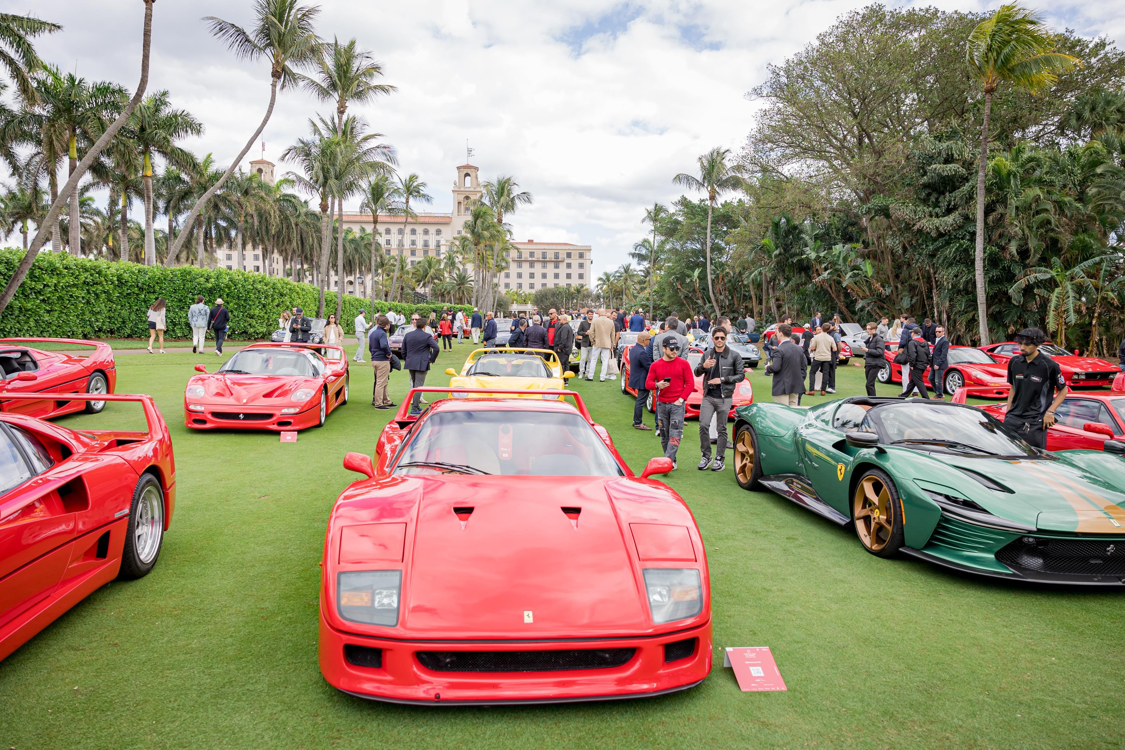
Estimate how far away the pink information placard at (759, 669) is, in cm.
285.9
